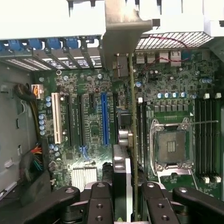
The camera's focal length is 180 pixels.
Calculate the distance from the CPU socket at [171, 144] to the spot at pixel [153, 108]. Approximately 72 mm.
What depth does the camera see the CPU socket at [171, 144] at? Approximately 327 mm.
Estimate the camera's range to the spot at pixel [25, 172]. Approximately 257 mm.
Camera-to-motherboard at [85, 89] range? Approximately 319 mm.
